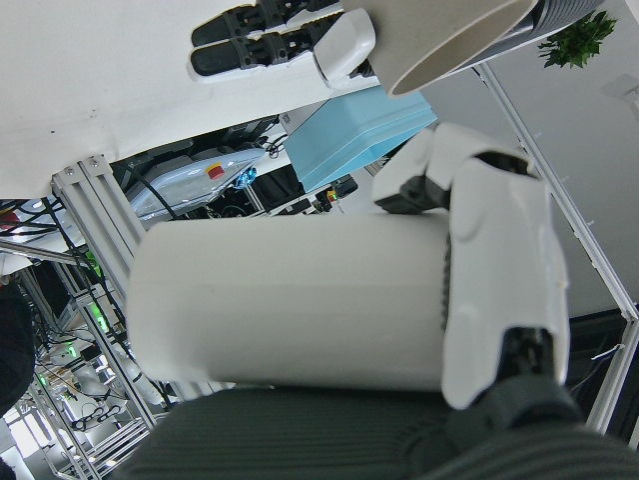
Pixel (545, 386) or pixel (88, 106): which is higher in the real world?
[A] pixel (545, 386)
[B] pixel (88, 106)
A
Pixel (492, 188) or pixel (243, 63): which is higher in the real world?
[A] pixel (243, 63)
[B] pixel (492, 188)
B
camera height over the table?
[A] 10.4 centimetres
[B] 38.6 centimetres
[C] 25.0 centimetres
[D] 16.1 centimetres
C
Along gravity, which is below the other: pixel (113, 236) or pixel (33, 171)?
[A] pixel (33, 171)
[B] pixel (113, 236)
A
